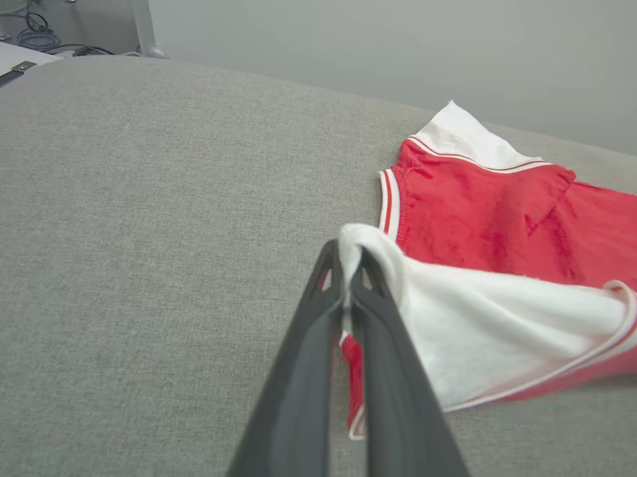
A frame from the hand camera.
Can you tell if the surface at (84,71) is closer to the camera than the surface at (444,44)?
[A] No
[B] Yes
B
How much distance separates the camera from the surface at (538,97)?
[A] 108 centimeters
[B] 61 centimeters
B
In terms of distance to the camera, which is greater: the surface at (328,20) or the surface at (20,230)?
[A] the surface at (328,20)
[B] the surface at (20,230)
A
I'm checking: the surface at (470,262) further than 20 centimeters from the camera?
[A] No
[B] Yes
B
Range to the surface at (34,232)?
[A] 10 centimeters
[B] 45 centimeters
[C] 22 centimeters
C
